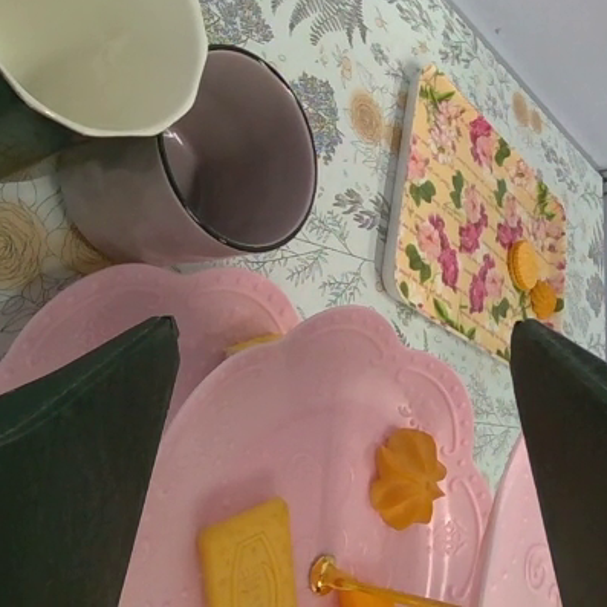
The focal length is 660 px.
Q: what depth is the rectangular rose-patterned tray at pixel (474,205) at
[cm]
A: 59.8
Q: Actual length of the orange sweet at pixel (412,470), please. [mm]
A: 42
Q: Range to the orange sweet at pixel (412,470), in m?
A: 0.279
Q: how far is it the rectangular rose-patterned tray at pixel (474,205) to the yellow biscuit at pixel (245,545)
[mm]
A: 429
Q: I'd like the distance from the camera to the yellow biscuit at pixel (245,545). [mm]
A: 217
